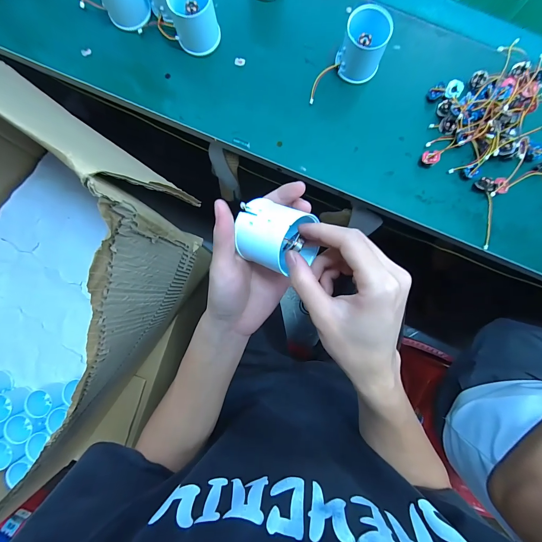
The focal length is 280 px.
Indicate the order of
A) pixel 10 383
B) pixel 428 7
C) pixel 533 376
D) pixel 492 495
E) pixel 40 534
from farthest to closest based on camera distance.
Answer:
pixel 10 383 > pixel 533 376 > pixel 428 7 > pixel 492 495 > pixel 40 534

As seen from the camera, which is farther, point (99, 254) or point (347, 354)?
point (99, 254)

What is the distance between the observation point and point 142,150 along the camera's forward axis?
1050mm

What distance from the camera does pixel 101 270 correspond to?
0.252 meters

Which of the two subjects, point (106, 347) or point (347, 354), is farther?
point (106, 347)

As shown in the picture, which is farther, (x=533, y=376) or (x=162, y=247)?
(x=533, y=376)

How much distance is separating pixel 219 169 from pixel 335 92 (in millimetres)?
250

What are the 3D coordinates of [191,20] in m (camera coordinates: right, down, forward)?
(-0.094, -0.295, 0.341)

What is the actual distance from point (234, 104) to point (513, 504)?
0.591 metres

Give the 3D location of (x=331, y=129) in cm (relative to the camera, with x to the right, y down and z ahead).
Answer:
(8.0, -18.5, 37.5)

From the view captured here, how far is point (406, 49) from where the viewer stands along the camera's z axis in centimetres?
38.5

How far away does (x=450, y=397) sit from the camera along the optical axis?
53.4 centimetres

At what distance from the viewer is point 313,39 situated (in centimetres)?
37.7

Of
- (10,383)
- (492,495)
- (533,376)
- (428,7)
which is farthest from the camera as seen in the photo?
(10,383)

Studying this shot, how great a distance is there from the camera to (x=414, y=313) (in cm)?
107.5

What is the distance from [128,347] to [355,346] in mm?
333

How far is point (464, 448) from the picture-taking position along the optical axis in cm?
47.4

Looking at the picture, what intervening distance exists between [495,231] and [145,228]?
0.423 m

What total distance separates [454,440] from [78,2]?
34.91 inches

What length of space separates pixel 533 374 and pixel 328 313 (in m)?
0.513

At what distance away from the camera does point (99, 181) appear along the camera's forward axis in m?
0.201

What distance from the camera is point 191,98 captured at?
0.374 meters

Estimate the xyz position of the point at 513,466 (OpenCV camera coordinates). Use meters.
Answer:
(0.299, 0.242, 0.336)
